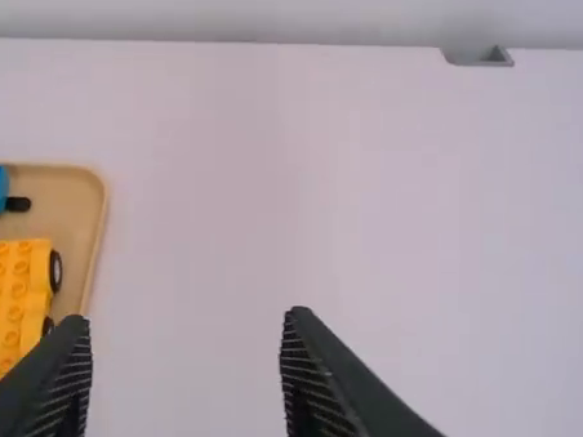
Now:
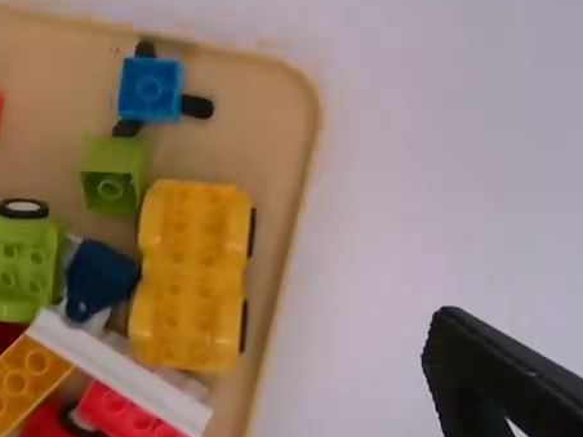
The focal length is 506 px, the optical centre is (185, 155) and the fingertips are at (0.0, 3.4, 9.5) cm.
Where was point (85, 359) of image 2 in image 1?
out of view
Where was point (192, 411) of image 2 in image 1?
out of view
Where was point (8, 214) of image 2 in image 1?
out of view
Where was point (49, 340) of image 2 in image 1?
out of view
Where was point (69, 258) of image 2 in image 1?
out of view
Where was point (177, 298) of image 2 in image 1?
out of view
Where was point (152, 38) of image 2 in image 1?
out of view
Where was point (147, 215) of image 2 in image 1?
out of view
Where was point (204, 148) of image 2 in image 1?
[23, 230]
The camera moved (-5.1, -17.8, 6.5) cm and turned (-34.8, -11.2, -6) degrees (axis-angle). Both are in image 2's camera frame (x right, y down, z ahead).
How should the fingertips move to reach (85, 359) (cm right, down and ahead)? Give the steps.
In image 1: out of view, so can't triangulate
Depth ≈ 24.1 cm
Right of the camera = (x − centre x) × depth / focal length = (85 − 185) × 24.1 / 506 = -4.8 cm
Down from the camera = (y − centre y) × depth / focal length = (359 − 155) × 24.1 / 506 = 9.7 cm
From the fingertips = (right, down, depth) − fingertips = (-4.8, 9.7, 24.1) − (0.0, 3.4, 9.5) = (-4.8, 6.3, 14.6) cm
Between the fingers? no
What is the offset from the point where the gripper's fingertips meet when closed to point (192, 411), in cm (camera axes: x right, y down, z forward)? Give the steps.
In image 1: out of view, so can't triangulate
Depth ≈ 23.2 cm
Right of the camera ≈ 0.3 cm
Down from the camera ≈ 11.9 cm
From the fingertips = (right, down, depth) − fingertips = (0.3, 11.9, 23.2) − (0.0, 3.4, 9.5) = (0.3, 8.5, 13.7) cm
Between the fingers? no
